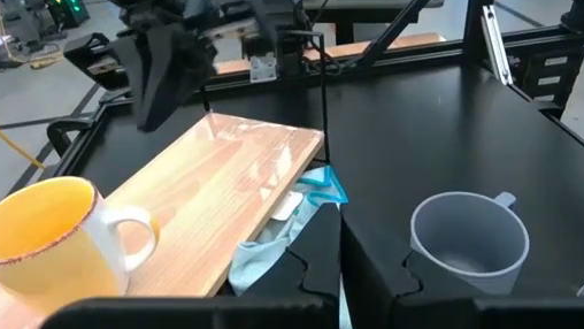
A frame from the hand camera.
The surface at column 358, row 226 is at a depth of 0.09 meters.
The distance between the lens and the surface at column 141, row 161 is 0.58 meters.
From the look of it, the surface at column 348, row 115 is 0.62 meters from the camera.
Of the surface at column 186, row 18 and the surface at column 515, row 15, the more remote from the camera is the surface at column 515, row 15.
The surface at column 484, row 160 sits 0.49 meters from the camera.
From the viewpoint of this photo, the surface at column 573, row 193 is 0.42 meters away.
